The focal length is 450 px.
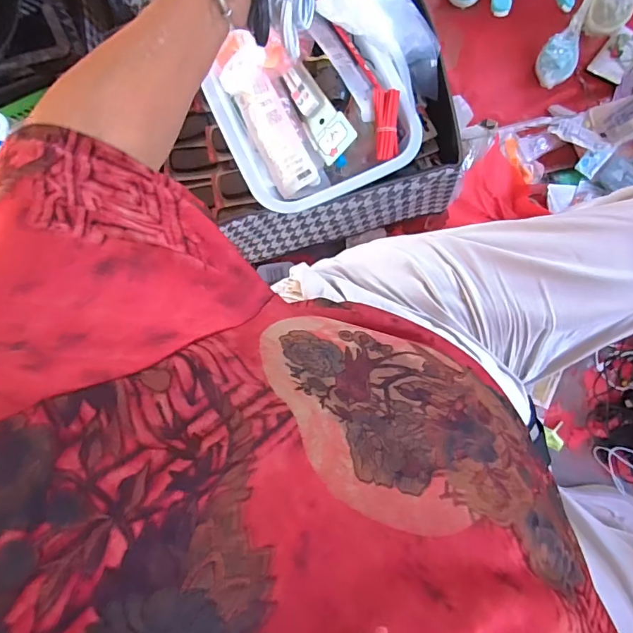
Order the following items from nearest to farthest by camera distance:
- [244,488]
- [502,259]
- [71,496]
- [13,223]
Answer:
[71,496] < [244,488] < [13,223] < [502,259]

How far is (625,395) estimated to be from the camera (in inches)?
29.50

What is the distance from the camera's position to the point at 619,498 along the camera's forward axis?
2.512ft

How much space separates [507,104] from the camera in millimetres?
761

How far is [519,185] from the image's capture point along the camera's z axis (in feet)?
2.39

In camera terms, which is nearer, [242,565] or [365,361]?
[242,565]

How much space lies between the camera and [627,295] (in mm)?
359

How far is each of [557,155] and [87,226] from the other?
804mm

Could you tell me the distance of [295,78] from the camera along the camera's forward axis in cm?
51.3

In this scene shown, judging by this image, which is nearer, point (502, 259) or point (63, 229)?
point (63, 229)

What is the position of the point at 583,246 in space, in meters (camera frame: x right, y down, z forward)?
(0.222, -0.059, 0.347)

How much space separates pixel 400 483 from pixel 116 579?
111 mm

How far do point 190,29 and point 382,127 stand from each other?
9.63 inches

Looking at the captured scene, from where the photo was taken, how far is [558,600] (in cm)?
20.3

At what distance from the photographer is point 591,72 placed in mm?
713

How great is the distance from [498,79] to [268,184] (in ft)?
1.80

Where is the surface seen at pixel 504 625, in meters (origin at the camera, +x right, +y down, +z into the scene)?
(0.067, 0.107, 0.168)

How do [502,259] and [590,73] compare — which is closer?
[502,259]

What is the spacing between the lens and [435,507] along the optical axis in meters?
0.20

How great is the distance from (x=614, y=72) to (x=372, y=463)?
874 mm

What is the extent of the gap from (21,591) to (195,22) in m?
0.35

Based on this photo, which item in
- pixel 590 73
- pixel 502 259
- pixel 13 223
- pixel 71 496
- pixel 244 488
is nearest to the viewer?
pixel 71 496

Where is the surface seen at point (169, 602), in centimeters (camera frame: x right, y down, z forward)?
(-3.4, 6.6, 11.9)
